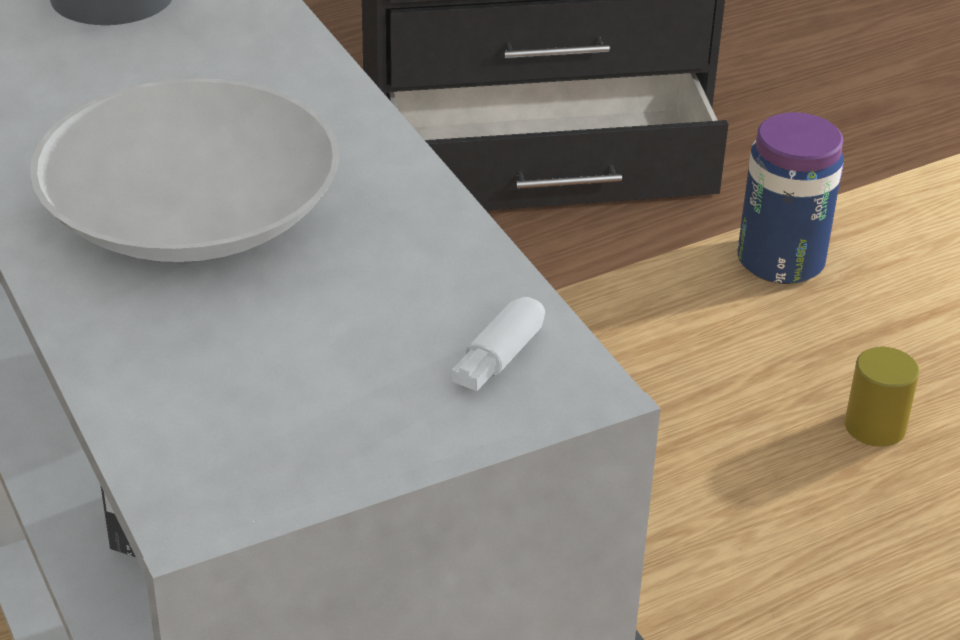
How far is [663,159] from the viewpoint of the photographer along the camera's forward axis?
9.227 ft

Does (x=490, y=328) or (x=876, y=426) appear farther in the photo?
(x=876, y=426)

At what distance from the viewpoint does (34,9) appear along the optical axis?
971 millimetres

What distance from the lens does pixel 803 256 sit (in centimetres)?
151.9

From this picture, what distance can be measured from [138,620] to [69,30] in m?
0.309

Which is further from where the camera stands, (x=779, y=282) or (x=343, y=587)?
(x=779, y=282)

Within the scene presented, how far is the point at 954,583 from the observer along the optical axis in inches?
50.24

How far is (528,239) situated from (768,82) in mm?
640

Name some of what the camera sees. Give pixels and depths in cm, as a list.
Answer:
- plug (499, 342): 73.9 cm
- jar (790, 197): 148.1 cm

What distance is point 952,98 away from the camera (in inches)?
123.57

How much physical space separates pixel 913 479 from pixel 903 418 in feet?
0.155

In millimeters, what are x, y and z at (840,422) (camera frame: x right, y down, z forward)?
(279, 79, 1406)

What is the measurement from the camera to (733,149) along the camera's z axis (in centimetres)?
299.8

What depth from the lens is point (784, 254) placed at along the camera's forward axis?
1.517 meters

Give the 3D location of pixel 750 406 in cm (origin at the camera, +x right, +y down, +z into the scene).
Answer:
(21.1, 6.7, 141.9)

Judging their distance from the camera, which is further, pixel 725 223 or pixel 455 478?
pixel 725 223

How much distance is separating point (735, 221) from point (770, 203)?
1356 millimetres

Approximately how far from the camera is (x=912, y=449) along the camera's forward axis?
1.384 m
